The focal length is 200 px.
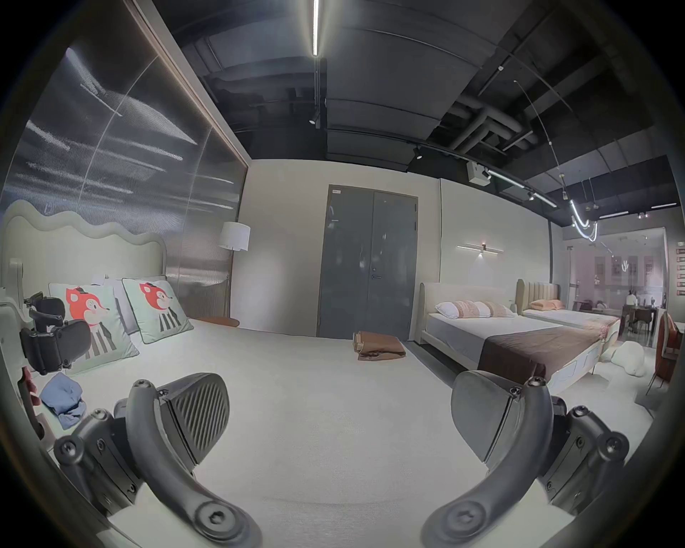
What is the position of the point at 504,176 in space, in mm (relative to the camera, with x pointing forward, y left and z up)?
(2290, -2562, 1564)

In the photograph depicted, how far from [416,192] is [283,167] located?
2.221 metres

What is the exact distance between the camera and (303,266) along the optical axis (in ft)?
9.579

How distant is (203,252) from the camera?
6.753 ft

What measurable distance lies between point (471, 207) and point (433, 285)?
67.24 inches

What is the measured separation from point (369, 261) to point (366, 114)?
2009 millimetres

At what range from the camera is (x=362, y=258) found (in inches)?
118.00

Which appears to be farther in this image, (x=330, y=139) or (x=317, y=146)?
(x=317, y=146)

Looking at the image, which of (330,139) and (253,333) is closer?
(253,333)

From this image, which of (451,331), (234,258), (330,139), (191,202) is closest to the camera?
(191,202)

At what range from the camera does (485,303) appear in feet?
8.788

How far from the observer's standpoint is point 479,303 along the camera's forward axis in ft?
8.665

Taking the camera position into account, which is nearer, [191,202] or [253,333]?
[253,333]

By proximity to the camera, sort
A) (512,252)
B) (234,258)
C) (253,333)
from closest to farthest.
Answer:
(253,333) < (234,258) < (512,252)

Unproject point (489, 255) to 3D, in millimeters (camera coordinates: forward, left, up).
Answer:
(3127, -2733, 371)

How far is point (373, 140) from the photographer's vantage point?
2.361 m

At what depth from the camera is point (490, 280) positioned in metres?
3.122

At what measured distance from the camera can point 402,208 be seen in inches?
119.58

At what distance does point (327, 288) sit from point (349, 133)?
86.53 inches

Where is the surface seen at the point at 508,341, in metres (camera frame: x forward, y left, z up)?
(1.268, -1.390, -0.558)

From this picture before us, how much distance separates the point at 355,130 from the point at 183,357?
2807 mm

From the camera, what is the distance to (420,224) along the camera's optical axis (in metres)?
3.055

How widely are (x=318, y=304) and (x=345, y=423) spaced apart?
248.1cm
